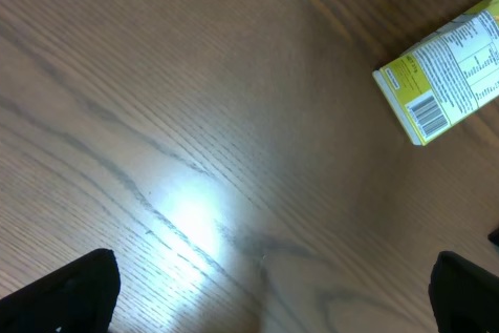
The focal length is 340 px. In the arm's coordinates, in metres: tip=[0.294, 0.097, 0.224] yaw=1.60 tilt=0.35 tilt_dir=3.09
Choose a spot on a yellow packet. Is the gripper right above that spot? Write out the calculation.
Yellow packet: at (496, 45)
Spot straight below the gripper: (262, 155)
Error right in the image ~ 0.197 m
Error up in the image ~ 0.101 m
Image right, in the arm's axes = (cos(yaw), sin(yaw)) = (cos(1.60), sin(1.60)) = (-0.029, 1.000)
Image up, in the arm's axes = (-sin(yaw), cos(yaw)) = (-1.000, -0.029)
Move = error right * image right + error up * image up = 0.197 * (-0.029, 1.000) + 0.101 * (-1.000, -0.029) = (-0.107, 0.194) m
New position = tip + move = (0.294, 0.097) + (-0.107, 0.194) = (0.187, 0.291) m
Length of the move = sqrt((-0.107)**2 + 0.194**2) = 0.222 m
Lined up (within 0.02 m)? 0.222 >= 0.02, so no
